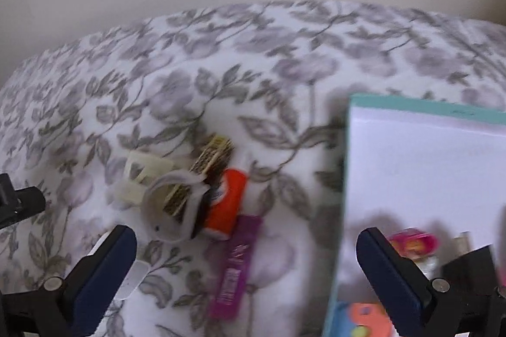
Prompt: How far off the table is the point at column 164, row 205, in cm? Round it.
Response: 2 cm.

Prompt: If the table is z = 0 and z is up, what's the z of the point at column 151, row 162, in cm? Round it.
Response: 3 cm.

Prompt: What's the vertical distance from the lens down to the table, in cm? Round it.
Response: 19 cm.

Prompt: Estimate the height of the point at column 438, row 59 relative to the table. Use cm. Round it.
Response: 0 cm.

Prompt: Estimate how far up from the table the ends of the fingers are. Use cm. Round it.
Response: 7 cm.

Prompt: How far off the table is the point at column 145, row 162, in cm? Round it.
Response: 3 cm.

